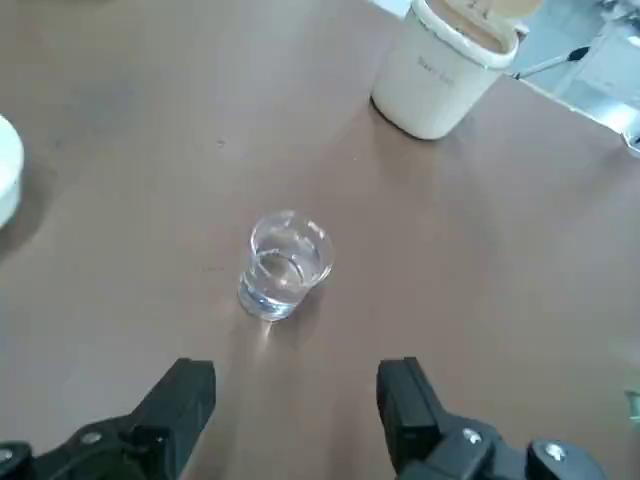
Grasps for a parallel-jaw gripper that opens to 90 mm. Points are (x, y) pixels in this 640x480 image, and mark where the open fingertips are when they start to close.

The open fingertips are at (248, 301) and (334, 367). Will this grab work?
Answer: No

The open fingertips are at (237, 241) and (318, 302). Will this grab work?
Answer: Yes

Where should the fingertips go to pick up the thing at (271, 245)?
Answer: [[234, 244], [326, 296]]

